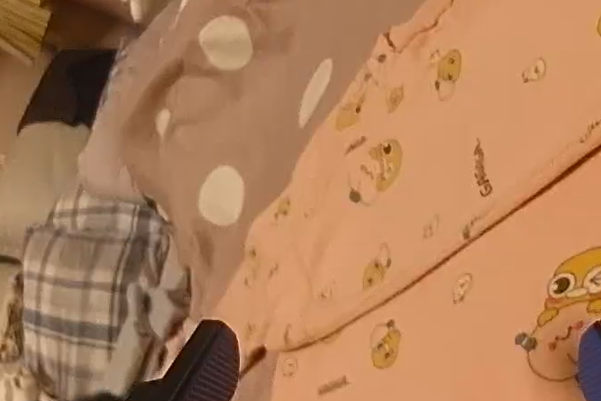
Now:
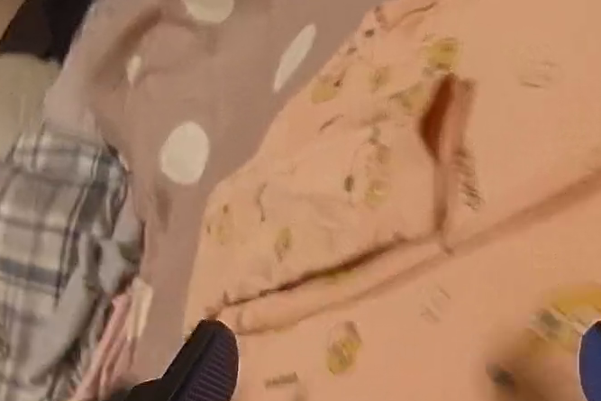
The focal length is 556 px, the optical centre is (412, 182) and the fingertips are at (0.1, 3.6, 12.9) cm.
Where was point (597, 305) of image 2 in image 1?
out of view
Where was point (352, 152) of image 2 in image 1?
[376, 169]
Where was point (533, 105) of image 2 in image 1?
[531, 97]
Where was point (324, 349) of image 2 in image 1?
[369, 349]
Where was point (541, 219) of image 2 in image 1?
[544, 194]
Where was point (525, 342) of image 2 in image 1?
[546, 309]
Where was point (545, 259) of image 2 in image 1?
[554, 230]
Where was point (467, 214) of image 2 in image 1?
[483, 204]
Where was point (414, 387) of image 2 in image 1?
[451, 367]
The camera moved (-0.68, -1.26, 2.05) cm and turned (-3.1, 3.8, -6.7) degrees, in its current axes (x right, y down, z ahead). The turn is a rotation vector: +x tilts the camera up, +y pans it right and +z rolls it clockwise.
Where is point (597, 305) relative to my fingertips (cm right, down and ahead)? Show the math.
Match in image 1: out of view, so can't triangulate
Estimated depth ≈ 14.6 cm
Right of the camera ≈ 5.2 cm
Down from the camera ≈ 3.4 cm
From the fingertips = (right, down, depth) − fingertips = (5.2, 3.4, 14.6) − (0.1, 3.6, 12.9) = (5.1, -0.2, 1.7) cm
Would closing now pinch that exact spot? no
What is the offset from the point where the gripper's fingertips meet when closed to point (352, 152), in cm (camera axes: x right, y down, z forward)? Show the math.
Match in image 1: (376, 169)
Lens distortion: small
With the camera's turn undone = (376, 169) rotated by (3.1, -3.8, 6.7) degrees = (342, 132)
Parallax in y = 132 − 152 = -20 px
Pixels from centre = 132 − 182 = -50 px
Depth = (focal length × move down − pixels from centre × move ahead) / parallax = (556 × (-1.26) − (-50) × 2.05) / (-20) = (-700.56 − (-102.5)) / (-20) = -598.06 / (-20) = 29.9 cm
Right of the camera = (x − centre x) × depth / focal length = (352 − 412) × 29.9 / 556 = -3.2 cm
Down from the camera = (y − centre y) × depth / focal length = (152 − 182) × 29.9 / 556 = -1.6 cm
From the fingertips = (right, down, depth) − fingertips = (-3.2, -1.6, 29.9) − (0.1, 3.6, 12.9) = (-3.3, -5.2, 17.0) cm
Would closing now pinch that exact spot? no
